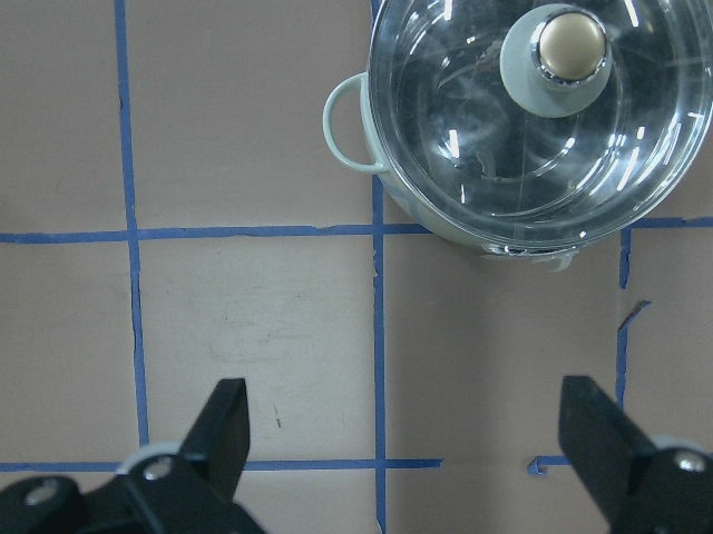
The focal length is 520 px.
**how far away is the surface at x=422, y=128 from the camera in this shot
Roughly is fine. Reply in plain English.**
Roughly 45 centimeters.

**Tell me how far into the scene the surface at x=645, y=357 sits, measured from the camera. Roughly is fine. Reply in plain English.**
Close to 51 centimeters.

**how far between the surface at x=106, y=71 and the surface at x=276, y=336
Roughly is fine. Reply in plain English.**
The distance is about 30 centimeters.

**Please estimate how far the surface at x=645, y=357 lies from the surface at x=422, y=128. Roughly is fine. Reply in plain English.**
32 centimeters

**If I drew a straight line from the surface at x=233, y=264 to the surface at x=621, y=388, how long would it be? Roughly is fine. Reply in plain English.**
Around 40 centimeters.

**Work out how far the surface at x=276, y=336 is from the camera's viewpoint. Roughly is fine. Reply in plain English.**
Looks like 51 centimeters.

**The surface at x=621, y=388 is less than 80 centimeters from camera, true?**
Yes.

